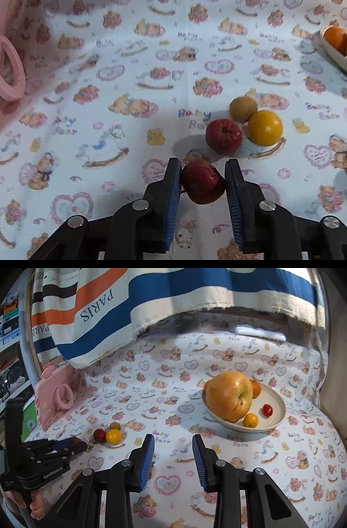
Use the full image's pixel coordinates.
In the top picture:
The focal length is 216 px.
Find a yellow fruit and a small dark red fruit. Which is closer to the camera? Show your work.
Yellow fruit: at (265, 128), depth ≈ 15.6 cm
Small dark red fruit: at (202, 183), depth ≈ 10.5 cm
Depths: 10.5 < 15.6
Closer to the camera: small dark red fruit
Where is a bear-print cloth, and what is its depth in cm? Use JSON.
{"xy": [131, 71], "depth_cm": 24.4}
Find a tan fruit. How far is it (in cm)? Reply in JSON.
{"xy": [242, 109], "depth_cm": 17.6}
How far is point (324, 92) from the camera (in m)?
0.227
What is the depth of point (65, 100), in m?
0.209
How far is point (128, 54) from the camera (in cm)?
27.2
